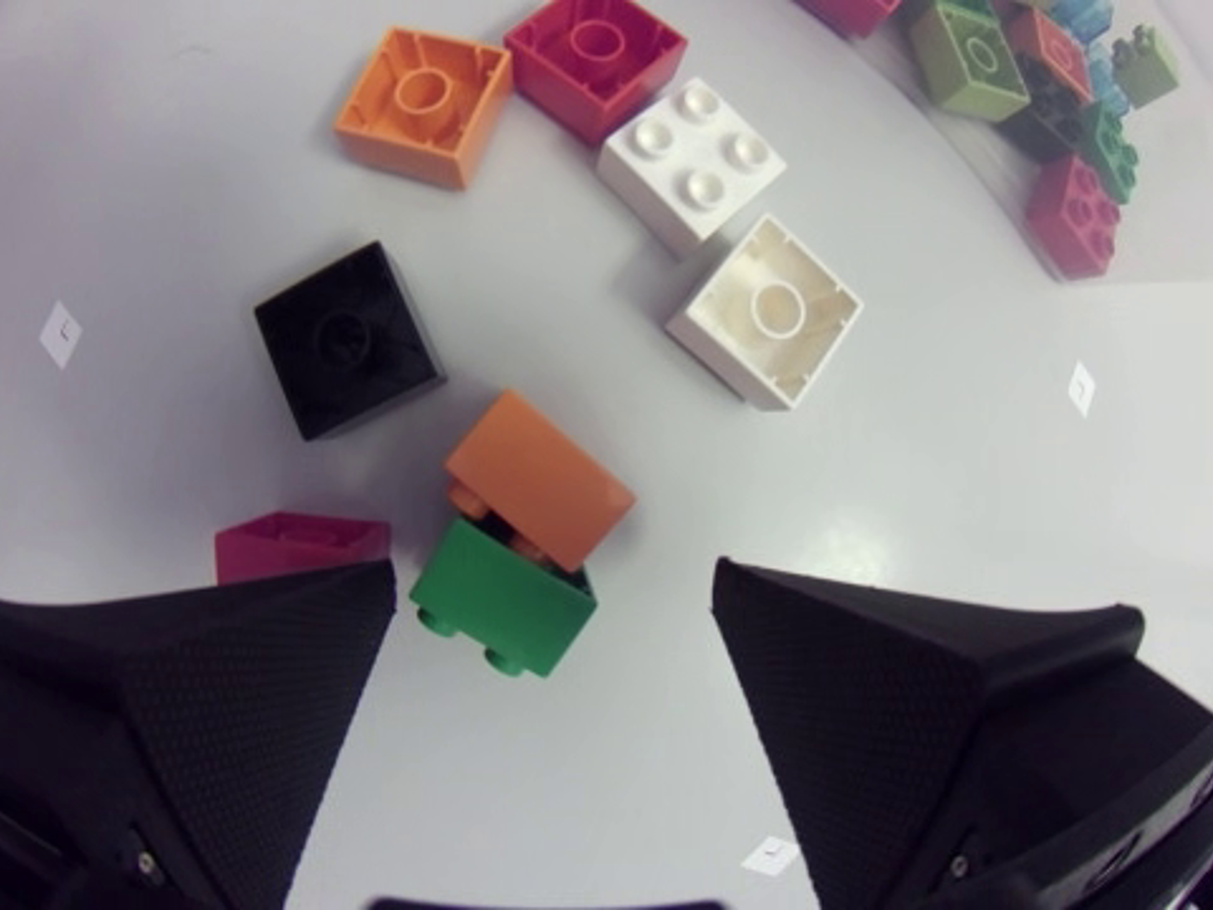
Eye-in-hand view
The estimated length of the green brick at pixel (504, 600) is 31 mm.
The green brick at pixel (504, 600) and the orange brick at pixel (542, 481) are 23 mm apart.
